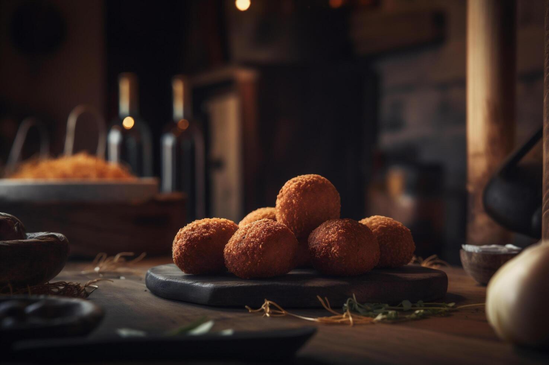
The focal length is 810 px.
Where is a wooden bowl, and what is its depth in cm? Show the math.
Position in the image: (483, 264)
Edges: (463, 266), (519, 253)
Span in pixels = √((519 − 463)² + (266 − 253)²) = 57 px
Real span ≈ 5.0 cm
Depth = focal length × real span ÷ span in pixels = 810 × 5.0 ÷ 57 = 71.1 cm
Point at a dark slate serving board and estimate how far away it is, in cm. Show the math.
Position in the image: (299, 286)
Edges: (147, 286), (446, 286)
Span in pixels = 446 − 147 = 299 px
Real span ≈ 23.2 cm
Depth = focal length × real span ÷ span in pixels = 810 × 23.2 ÷ 299 = 62.8 cm
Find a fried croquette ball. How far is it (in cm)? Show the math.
Position in the image: (261, 250)
Edges: (225, 258), (297, 242)
Span in pixels = √((297 − 225)² + (258 − 242)²) = 74 px
Real span ≈ 5.8 cm
Depth = focal length × real span ÷ span in pixels = 810 × 5.8 ÷ 74 = 63.5 cm
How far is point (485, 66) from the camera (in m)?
0.835
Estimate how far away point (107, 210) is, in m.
1.001
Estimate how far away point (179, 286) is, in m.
0.647
